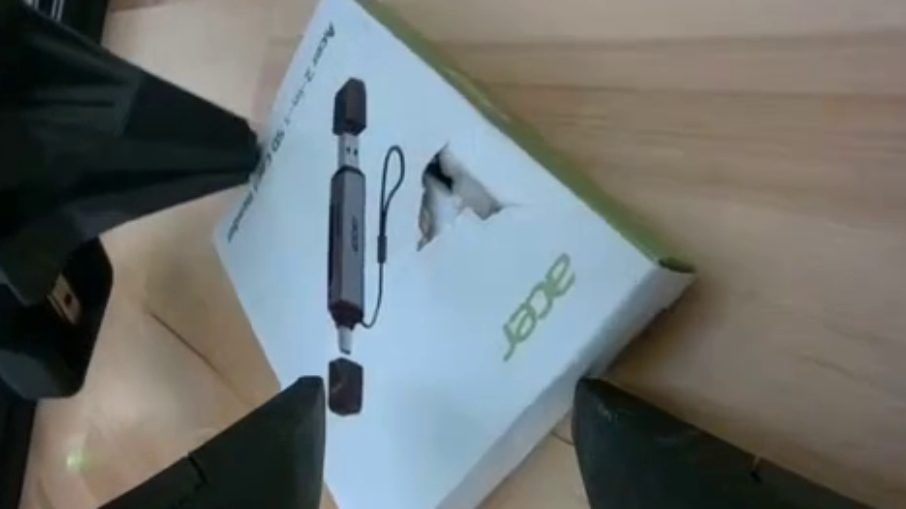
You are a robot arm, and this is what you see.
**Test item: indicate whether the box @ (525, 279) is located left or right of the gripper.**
Easy: right.

